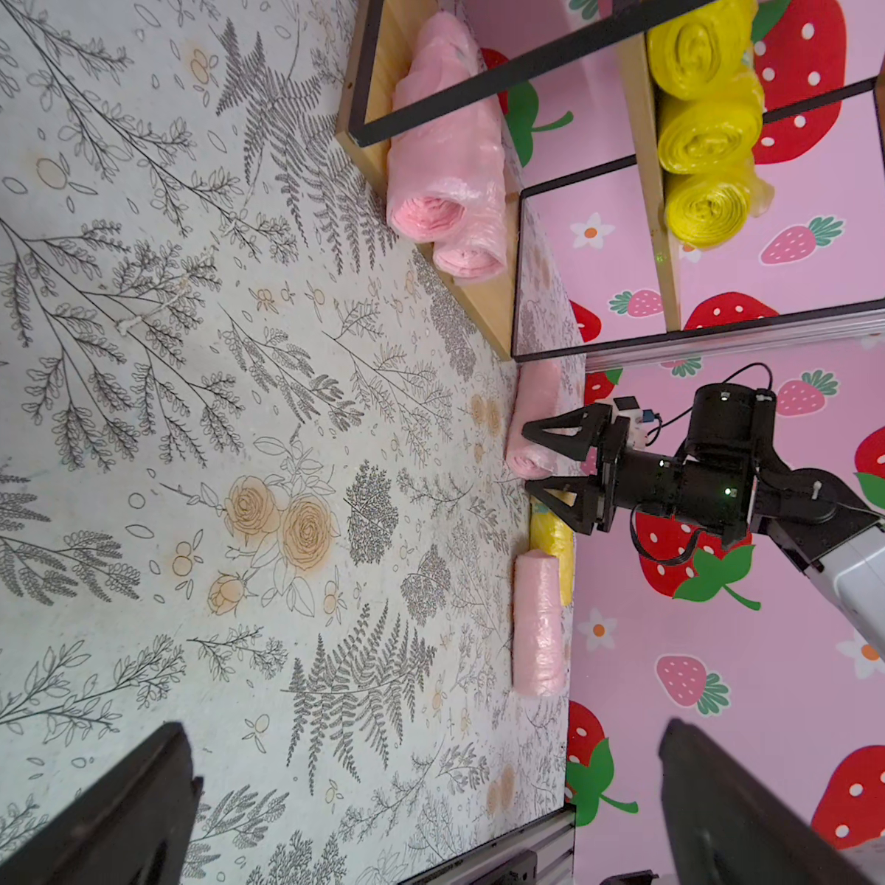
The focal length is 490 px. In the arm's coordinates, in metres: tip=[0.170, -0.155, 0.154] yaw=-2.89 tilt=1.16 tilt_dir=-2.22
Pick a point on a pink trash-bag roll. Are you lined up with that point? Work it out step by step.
Pink trash-bag roll: at (446, 158)
Spot straight below the gripper: (53, 654)
Gap right in the picture ~ 0.162 m
Gap up in the picture ~ 0.254 m
Picture right, in the arm's axes = (cos(yaw), sin(yaw)) = (cos(-2.89), sin(-2.89)) = (-0.969, -0.249)
Picture up, in the arm's axes = (-sin(yaw), cos(yaw)) = (0.249, -0.969)
Move = gap right * picture right + gap up * picture up = 0.162 * (-0.969, -0.249) + 0.254 * (0.249, -0.969) = (-0.094, -0.286) m
Target = tip + move = (0.170, -0.155) + (-0.094, -0.286) = (0.076, -0.441) m
Length of the move = sqrt((-0.094)**2 + (-0.286)**2) = 0.301 m
Lined up (within 0.02 m)? 0.301 >= 0.02, so no
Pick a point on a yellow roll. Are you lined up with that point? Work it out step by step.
Yellow roll: at (712, 130)
Spot straight below the gripper: (53, 654)
Gap right in the picture ~ 0.205 m
Gap up in the picture ~ 0.244 m
Picture right, in the arm's axes = (cos(yaw), sin(yaw)) = (cos(-2.89), sin(-2.89)) = (-0.969, -0.249)
Picture up, in the arm's axes = (-sin(yaw), cos(yaw)) = (0.249, -0.969)
Move = gap right * picture right + gap up * picture up = 0.205 * (-0.969, -0.249) + 0.244 * (0.249, -0.969) = (-0.138, -0.287) m
Target = tip + move = (0.170, -0.155) + (-0.138, -0.287) = (0.032, -0.442) m
Length of the move = sqrt((-0.138)**2 + (-0.287)**2) = 0.318 m
Lined up (within 0.02 m)? 0.318 >= 0.02, so no
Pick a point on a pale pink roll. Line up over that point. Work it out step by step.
Pale pink roll: at (539, 665)
Spot straight below the gripper: (53, 654)
Gap right in the picture ~ 0.423 m
Gap up in the picture ~ -0.090 m
Picture right, in the arm's axes = (cos(yaw), sin(yaw)) = (cos(-2.89), sin(-2.89)) = (-0.969, -0.249)
Picture up, in the arm's axes = (-sin(yaw), cos(yaw)) = (0.249, -0.969)
Move = gap right * picture right + gap up * picture up = 0.423 * (-0.969, -0.249) + (-0.090) * (0.249, -0.969) = (-0.432, -0.018) m
Target = tip + move = (0.170, -0.155) + (-0.432, -0.018) = (-0.262, -0.173) m
Length of the move = sqrt((-0.432)**2 + (-0.018)**2) = 0.432 m
Lined up to begin with (within 0.02 m)? 0.432 >= 0.02, so no
